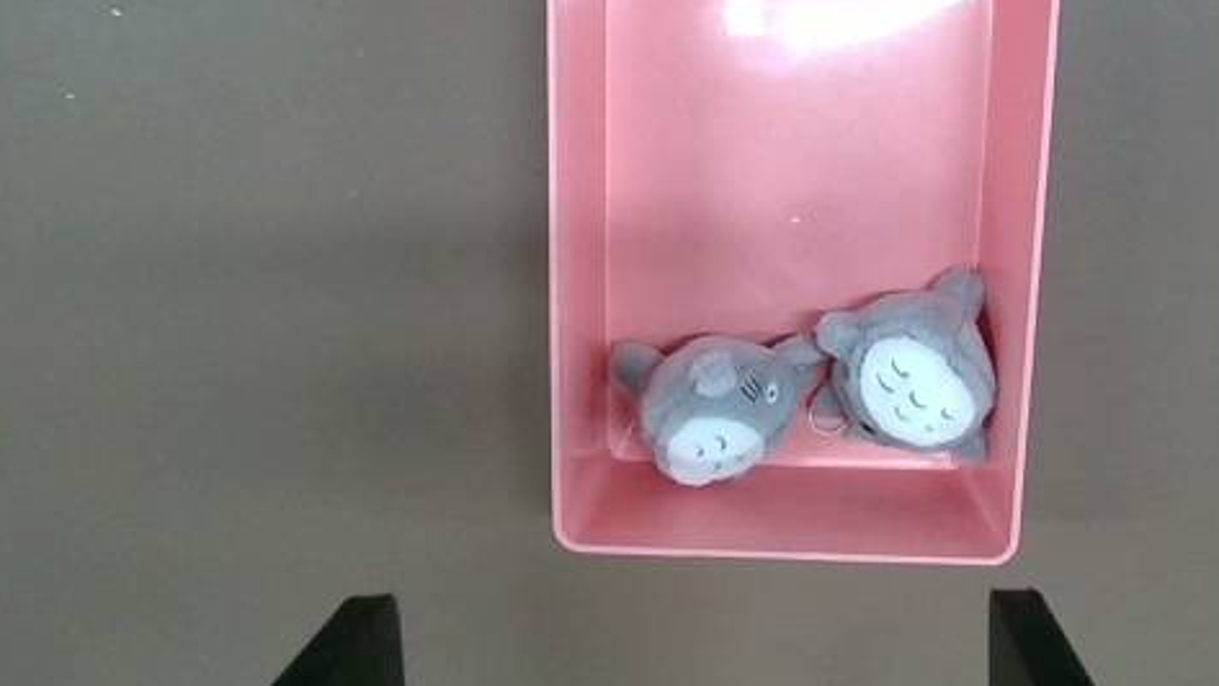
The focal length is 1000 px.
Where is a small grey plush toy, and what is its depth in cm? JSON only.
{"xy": [913, 372], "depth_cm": 52.7}
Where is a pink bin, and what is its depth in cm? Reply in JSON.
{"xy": [802, 101], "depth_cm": 57.3}
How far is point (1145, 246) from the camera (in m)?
0.583
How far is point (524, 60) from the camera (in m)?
0.574
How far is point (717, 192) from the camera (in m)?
0.584
